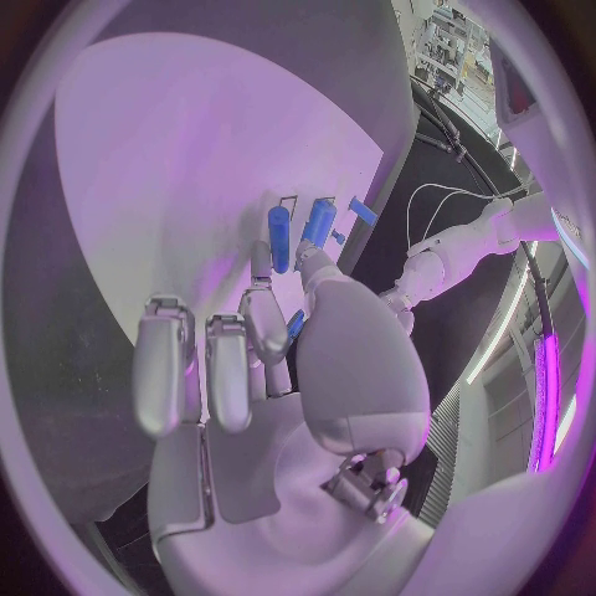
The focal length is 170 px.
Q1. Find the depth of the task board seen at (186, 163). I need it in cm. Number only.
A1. 6.0

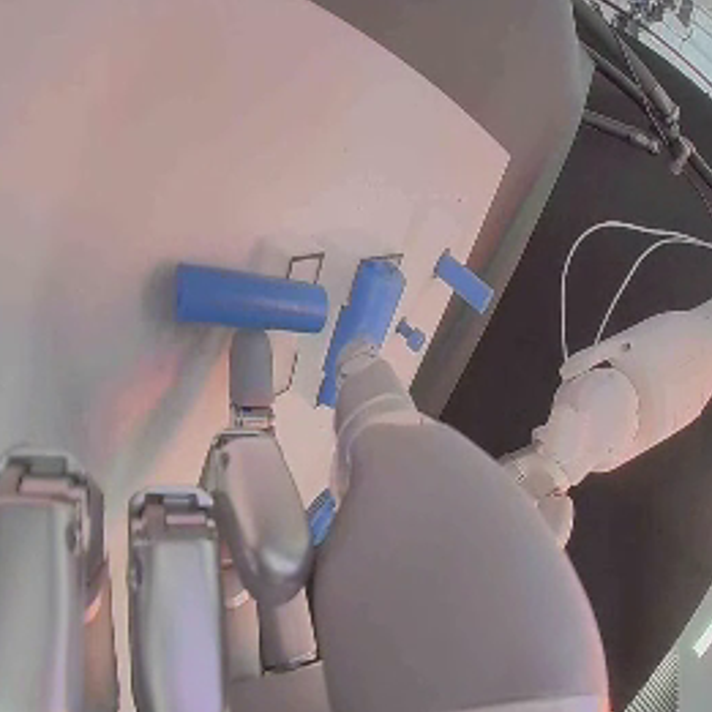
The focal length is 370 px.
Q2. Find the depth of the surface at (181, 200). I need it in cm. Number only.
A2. 9.3

